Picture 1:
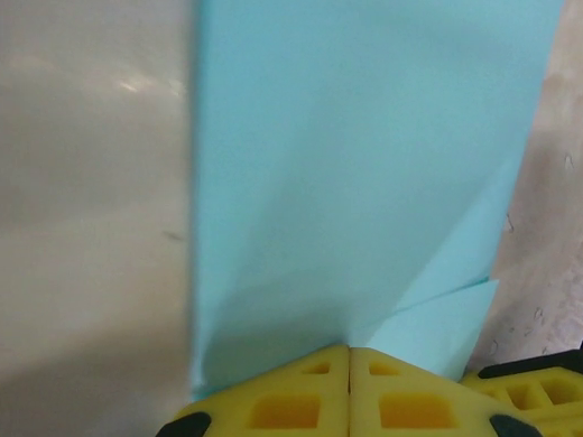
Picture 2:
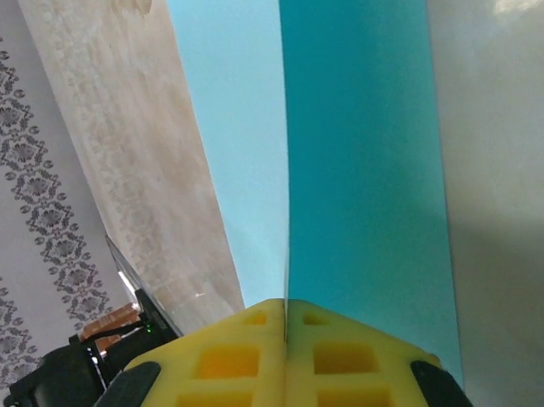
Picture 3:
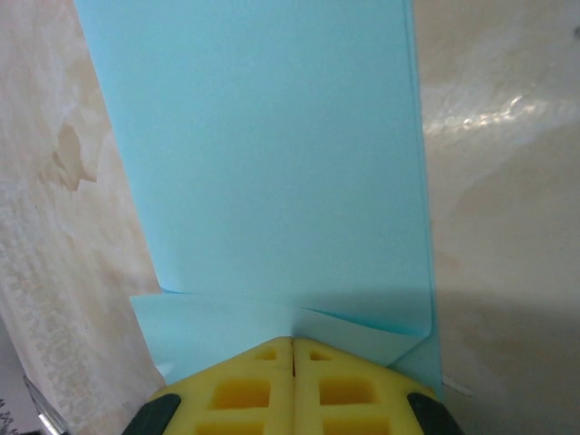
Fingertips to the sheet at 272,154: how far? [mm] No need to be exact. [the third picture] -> ~52 millimetres.
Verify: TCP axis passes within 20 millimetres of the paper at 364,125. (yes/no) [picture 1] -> No.
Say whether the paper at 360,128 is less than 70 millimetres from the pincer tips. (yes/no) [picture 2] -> Yes.
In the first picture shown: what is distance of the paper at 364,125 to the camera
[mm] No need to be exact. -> ~79 millimetres.
